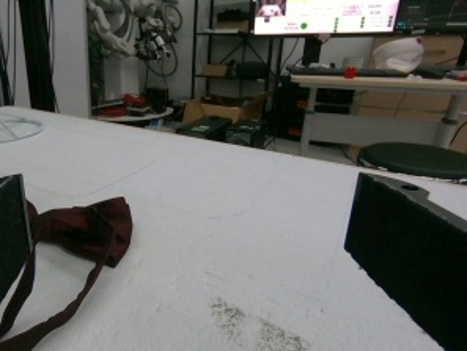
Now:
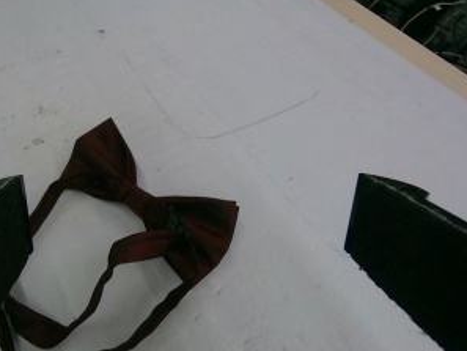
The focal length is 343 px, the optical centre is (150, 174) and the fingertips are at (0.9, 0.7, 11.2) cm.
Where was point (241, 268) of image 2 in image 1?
[149, 245]
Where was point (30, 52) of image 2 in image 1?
out of view
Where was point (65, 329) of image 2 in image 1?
out of view
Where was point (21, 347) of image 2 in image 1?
out of view
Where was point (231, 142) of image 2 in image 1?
[107, 191]
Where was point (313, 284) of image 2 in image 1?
[206, 236]
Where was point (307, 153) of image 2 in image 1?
[164, 184]
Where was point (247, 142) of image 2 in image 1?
[119, 189]
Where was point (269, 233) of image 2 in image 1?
[160, 223]
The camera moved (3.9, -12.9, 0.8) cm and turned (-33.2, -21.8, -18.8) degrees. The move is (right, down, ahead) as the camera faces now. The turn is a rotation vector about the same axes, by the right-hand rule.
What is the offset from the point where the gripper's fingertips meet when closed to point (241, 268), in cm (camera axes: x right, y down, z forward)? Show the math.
Match in image 1: (149, 245)
Lens distortion: small
Corrected for the turn = (149, 245) rotated by (33.2, 21.8, 18.8) degrees = (301, 58)
Shift in y = 58 - 268 = -210 px
Pixels from centre = 58 - 174 = -116 px
Depth = (focal length × move down - pixels from centre × move ahead) / shift = (343 × (-12.9) - (-116) × 0.8) / (-210) = (-4424.7 - (-92.8)) / (-210) = -4331.9 / (-210) = 20.6 cm
Right of the camera = (x - centre x) × depth / focal length = (241 - 150) × 20.6 / 343 = 5.5 cm
Down from the camera = (y - centre y) × depth / focal length = (268 - 174) × 20.6 / 343 = 5.6 cm
From the fingertips = (right, down, depth) - fingertips = (5.5, 5.6, 20.6) - (0.9, 0.7, 11.2) = (4.6, 4.9, 9.4) cm
Between the fingers? no
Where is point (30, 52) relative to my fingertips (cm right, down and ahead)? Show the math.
Match in image 1: out of view, so can't triangulate
Depth by eye ≈ 31.7 cm
Right of the camera = (x - centre x) × depth / focal length = (30 - 150) × 31.7 / 343 = -11.1 cm
Down from the camera = (y - centre y) × depth / focal length = (52 - 174) × 31.7 / 343 = -11.3 cm
From the fingertips = (right, down, depth) - fingertips = (-11.1, -11.3, 31.7) - (0.9, 0.7, 11.2) = (-12.0, -12.0, 20.5) cm
Between the fingers? no
